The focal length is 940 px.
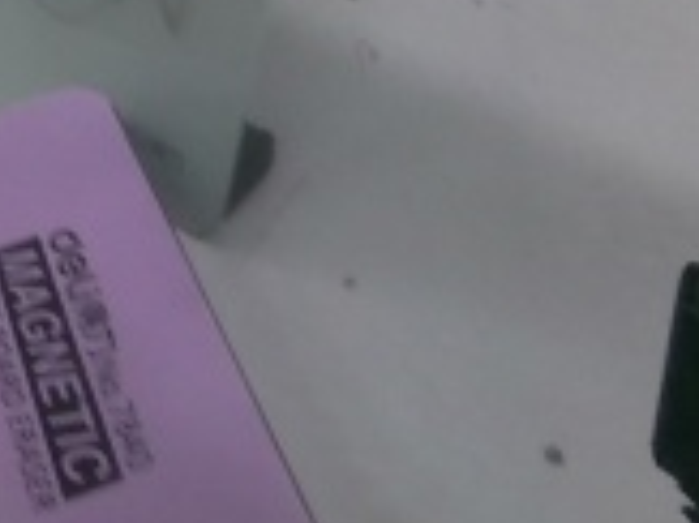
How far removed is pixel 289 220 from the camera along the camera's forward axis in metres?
0.187

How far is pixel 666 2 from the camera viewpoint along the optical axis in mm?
229

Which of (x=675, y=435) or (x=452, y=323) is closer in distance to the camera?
(x=675, y=435)

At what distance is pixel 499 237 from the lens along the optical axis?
18.6 cm

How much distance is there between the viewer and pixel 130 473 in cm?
12.4

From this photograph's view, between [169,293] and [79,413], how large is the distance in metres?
0.023

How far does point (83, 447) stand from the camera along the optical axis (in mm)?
125

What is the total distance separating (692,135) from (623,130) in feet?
0.044

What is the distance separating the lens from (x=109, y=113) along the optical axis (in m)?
0.163

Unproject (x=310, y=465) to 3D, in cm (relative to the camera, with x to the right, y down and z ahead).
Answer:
(-0.7, 3.4, 15.6)

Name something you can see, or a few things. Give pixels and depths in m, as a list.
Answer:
- purple eraser [100,417]: 0.128 m

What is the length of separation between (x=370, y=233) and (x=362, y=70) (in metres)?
0.047

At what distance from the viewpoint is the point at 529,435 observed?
162mm

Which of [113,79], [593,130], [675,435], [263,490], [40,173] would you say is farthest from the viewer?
[593,130]

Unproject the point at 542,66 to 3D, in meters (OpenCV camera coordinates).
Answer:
(0.041, -0.043, 0.216)

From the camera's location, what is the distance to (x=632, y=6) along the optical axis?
22.9cm

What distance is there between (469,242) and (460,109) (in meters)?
0.036

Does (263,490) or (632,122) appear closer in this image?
(263,490)
